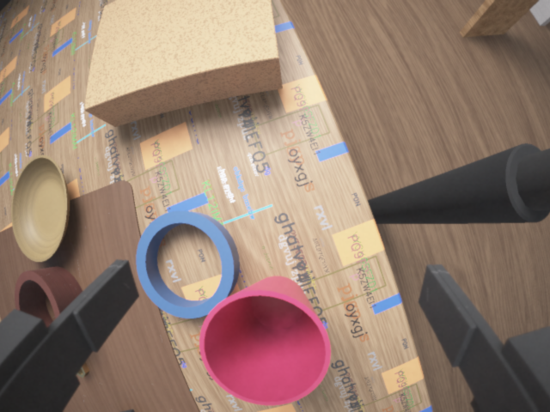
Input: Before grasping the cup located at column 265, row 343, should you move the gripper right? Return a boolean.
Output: false
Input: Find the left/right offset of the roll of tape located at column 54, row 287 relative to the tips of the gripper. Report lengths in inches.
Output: The left-right offset of the roll of tape located at column 54, row 287 with respect to the end effector is 10.0 in to the left.
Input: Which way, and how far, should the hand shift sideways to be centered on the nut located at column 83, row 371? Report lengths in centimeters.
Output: The arm's lateral step to align the jaws with the nut located at column 83, row 371 is 26.1 cm to the left.
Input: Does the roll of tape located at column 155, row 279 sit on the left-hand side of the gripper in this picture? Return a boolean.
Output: true
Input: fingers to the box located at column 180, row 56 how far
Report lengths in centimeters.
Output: The distance from the fingertips to the box located at column 180, row 56 is 22.3 cm.
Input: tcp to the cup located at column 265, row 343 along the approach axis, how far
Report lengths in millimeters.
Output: The gripper's remaining advance to be level with the cup located at column 265, row 343 is 100 mm.
